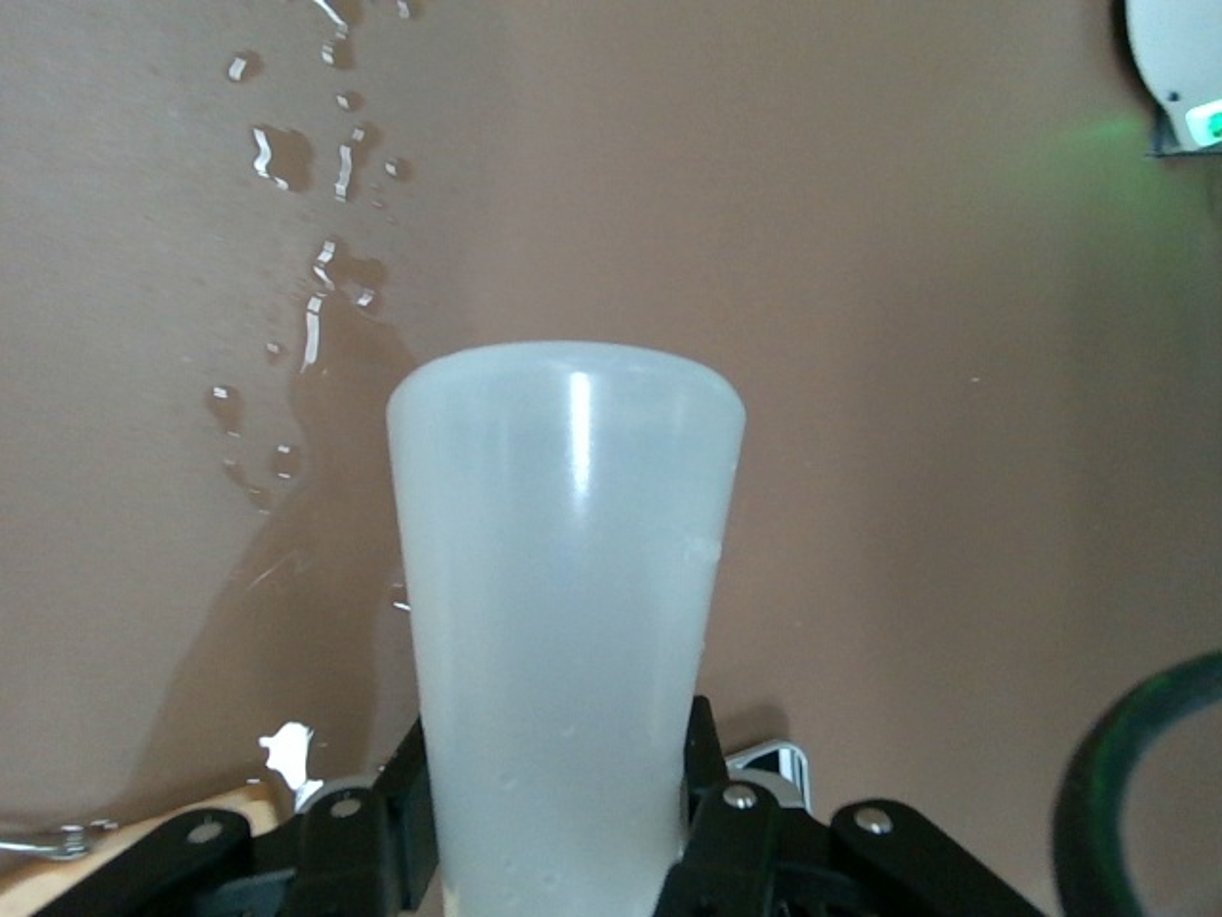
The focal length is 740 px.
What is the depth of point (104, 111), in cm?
27.0
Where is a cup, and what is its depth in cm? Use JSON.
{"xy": [562, 467], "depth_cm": 11.6}
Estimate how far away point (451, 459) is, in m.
0.122
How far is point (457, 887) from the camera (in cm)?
12.4
